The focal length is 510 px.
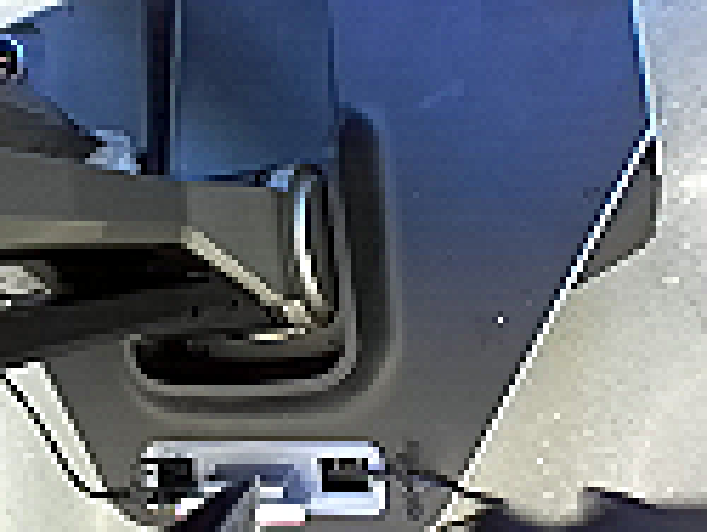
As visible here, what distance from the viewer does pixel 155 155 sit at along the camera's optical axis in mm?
487

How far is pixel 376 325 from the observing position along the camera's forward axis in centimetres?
38.7

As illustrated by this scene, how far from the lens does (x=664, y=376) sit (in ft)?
1.954

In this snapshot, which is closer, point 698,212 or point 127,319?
point 127,319

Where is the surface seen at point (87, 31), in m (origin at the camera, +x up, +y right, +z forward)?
(0.237, -0.268, 0.510)

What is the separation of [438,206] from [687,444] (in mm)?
457

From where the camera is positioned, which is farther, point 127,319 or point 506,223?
point 506,223

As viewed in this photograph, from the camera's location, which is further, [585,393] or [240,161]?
[585,393]

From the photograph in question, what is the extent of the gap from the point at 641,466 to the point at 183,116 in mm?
640

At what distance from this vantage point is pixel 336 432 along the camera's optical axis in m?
0.395

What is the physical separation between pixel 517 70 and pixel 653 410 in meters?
0.448

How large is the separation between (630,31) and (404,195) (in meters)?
0.194

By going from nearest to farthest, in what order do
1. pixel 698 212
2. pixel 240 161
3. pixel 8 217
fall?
pixel 8 217
pixel 240 161
pixel 698 212

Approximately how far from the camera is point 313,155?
42.0 cm

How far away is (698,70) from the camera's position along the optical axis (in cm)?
58.6

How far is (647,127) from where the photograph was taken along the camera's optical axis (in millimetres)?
351

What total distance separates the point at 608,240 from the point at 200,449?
37.7 cm

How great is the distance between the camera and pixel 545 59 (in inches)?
14.64

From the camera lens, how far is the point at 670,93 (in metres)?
0.593

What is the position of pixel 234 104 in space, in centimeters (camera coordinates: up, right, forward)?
(14.8, -10.9, 46.4)

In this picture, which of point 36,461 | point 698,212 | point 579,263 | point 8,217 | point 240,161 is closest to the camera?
point 8,217

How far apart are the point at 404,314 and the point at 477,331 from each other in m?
0.055

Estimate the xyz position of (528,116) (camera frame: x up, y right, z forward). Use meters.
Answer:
(0.110, 0.128, 0.373)
